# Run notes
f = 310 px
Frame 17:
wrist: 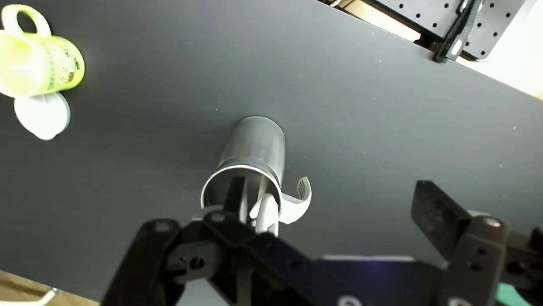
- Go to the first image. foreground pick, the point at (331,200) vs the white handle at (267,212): white handle at (267,212)
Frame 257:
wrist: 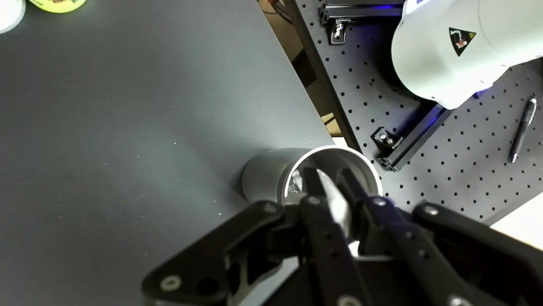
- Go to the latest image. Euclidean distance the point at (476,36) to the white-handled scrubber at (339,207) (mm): 344
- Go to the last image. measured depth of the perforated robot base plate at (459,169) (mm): 548
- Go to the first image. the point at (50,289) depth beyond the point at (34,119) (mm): 158
